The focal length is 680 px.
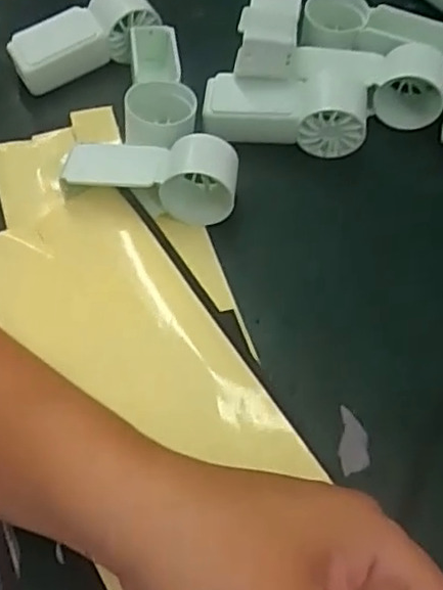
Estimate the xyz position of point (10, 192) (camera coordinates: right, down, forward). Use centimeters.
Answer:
(-11.9, -5.7, 37.6)

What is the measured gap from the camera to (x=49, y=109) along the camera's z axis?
0.41 m

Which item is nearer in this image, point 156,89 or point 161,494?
point 161,494

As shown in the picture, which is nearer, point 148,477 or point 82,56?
point 148,477

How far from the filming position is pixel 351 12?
1.396 ft

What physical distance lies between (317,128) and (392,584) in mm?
247

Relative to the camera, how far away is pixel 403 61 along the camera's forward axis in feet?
1.32

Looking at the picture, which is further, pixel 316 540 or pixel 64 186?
pixel 64 186

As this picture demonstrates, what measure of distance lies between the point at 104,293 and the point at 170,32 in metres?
0.17

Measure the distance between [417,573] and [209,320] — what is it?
15.2 centimetres

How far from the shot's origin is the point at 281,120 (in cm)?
38.2

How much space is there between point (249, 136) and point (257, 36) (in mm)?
55

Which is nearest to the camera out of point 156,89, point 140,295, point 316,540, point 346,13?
point 316,540

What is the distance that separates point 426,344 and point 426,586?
0.503ft

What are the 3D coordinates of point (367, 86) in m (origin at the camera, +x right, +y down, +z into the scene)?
(0.085, -0.121, 0.397)

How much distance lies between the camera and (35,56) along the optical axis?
16.18 inches

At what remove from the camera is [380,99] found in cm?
42.4

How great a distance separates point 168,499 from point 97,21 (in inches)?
12.49

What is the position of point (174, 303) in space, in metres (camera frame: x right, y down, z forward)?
(-0.024, 0.004, 0.342)

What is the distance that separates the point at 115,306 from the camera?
0.35m

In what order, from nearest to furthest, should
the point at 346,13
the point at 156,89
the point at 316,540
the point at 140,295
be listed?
the point at 316,540 → the point at 140,295 → the point at 156,89 → the point at 346,13

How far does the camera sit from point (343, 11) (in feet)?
1.40

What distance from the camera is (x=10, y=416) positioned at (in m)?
0.23
